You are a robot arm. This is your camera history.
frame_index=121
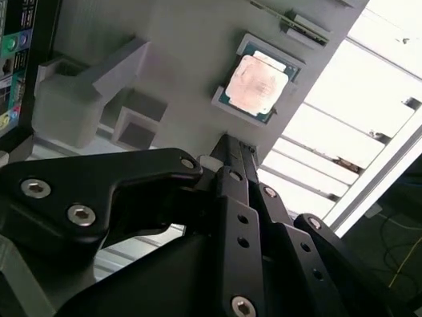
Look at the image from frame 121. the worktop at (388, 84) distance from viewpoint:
28.2 cm
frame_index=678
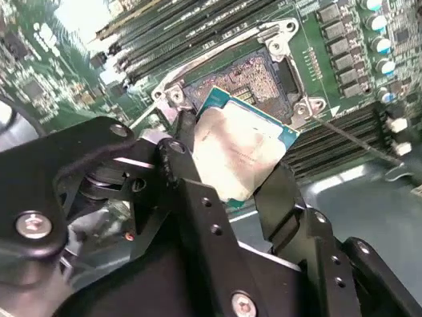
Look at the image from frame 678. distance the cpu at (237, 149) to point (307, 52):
9.5 cm
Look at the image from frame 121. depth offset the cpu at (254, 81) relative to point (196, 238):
17.6 cm
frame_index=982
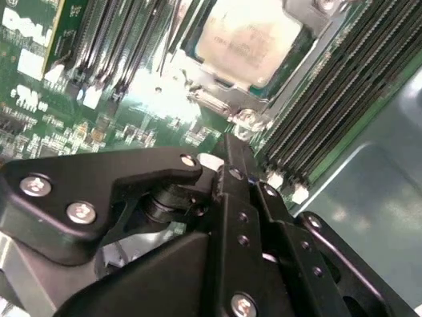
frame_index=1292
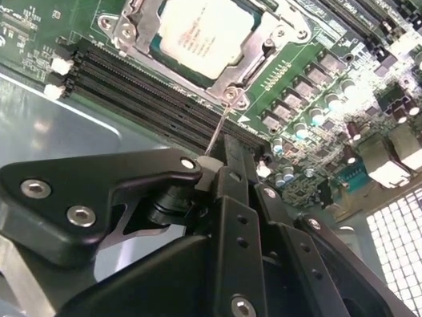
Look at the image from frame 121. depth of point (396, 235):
139.0 cm
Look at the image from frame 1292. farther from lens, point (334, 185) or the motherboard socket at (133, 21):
point (334, 185)
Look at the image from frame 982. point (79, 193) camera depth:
7.6 cm
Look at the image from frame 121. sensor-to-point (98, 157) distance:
9.6 cm
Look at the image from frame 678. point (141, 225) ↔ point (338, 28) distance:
16.0 cm
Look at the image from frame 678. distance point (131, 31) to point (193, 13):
4.0 cm
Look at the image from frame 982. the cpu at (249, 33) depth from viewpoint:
15.9 cm
